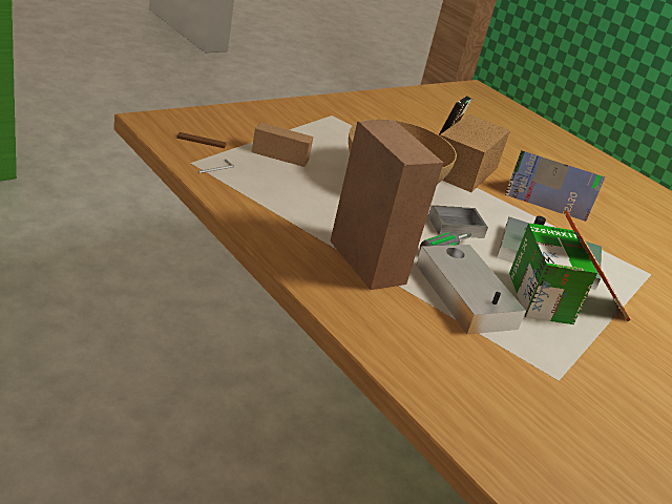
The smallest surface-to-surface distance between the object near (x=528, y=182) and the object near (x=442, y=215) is 121 millimetres.
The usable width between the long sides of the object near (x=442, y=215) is 45 millimetres.
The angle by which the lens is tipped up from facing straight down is 58°.
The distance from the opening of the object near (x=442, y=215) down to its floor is 15 millimetres.
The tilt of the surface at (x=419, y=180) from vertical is 0°.
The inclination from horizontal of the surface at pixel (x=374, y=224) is 90°.
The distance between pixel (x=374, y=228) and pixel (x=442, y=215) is 239 millimetres.
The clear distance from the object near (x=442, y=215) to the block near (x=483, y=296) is 64 millimetres.
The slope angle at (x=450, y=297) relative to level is 90°.
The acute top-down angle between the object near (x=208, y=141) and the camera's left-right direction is 5°.
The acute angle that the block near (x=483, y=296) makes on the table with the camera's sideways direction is 69°.
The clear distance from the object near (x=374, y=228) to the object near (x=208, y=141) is 272 millimetres.
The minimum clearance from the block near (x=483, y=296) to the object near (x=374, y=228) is 33 millimetres.
